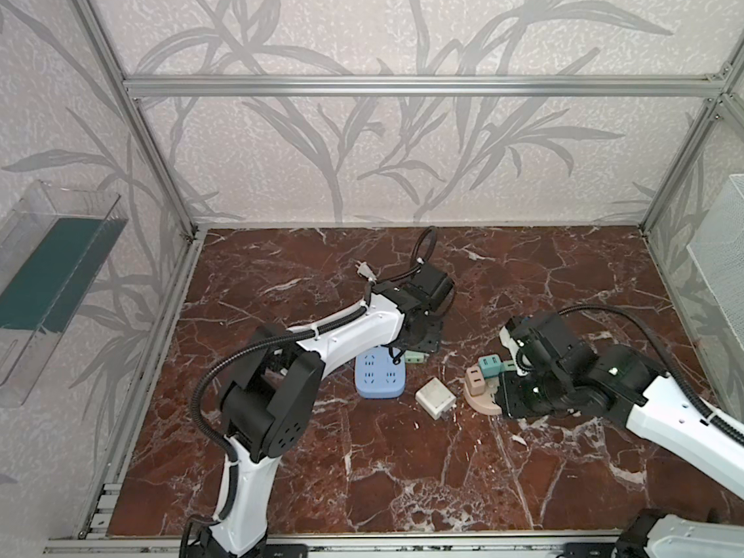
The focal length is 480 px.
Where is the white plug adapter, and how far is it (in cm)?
(434, 396), 91.5 cm
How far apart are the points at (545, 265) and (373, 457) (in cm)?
60.7
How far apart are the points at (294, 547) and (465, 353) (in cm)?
47.0
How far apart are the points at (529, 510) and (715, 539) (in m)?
0.31
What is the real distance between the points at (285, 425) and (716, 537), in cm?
51.2
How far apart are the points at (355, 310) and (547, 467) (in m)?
0.49
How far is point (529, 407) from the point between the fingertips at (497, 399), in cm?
10.7
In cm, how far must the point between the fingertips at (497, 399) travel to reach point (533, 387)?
13.5
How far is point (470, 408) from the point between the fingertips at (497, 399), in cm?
15.7
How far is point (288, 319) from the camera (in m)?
1.06
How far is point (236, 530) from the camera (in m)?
0.61
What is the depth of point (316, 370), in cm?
51.9
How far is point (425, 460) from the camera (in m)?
0.87
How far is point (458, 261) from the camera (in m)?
1.17
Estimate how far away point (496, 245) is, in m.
1.21
